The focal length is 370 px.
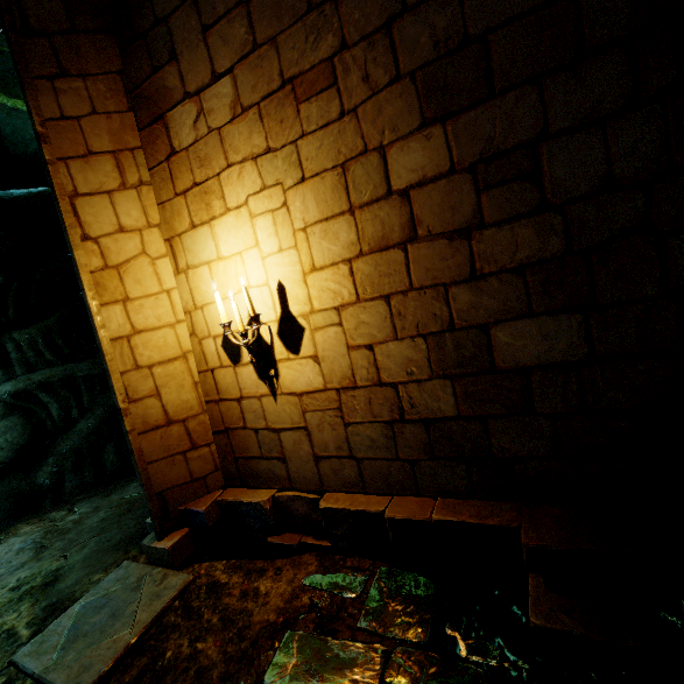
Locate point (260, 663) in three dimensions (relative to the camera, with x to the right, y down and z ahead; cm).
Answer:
(-58, 230, 261)

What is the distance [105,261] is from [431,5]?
3.31 m

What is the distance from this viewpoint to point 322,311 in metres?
3.06

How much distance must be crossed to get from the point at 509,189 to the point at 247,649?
3.68 metres

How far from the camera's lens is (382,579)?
9.89ft

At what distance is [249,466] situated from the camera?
3.84 meters

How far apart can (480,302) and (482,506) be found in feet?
4.92

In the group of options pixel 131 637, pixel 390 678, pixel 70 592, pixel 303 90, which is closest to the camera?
pixel 390 678

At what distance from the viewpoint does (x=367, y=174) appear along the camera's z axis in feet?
8.76

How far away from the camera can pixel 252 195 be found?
10.2 ft

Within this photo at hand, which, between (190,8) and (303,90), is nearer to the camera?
(303,90)

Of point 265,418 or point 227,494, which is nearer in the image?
point 265,418

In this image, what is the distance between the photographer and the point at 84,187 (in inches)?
134

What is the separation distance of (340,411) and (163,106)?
10.3 feet

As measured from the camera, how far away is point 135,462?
3698mm

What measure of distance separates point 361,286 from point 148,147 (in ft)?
8.22

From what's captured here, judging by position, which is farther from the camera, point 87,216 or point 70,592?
point 70,592

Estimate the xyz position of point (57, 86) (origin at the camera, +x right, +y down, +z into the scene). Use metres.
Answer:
(-2.53, -2.26, 3.29)

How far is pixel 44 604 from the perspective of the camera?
12.0ft

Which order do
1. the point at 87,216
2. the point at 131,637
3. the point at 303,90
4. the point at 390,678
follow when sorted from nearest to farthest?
the point at 390,678, the point at 303,90, the point at 131,637, the point at 87,216

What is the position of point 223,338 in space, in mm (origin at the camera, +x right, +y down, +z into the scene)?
(-1159, -30, 3611)

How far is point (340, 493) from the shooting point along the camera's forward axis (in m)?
3.38

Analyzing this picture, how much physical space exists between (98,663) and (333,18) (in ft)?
16.5
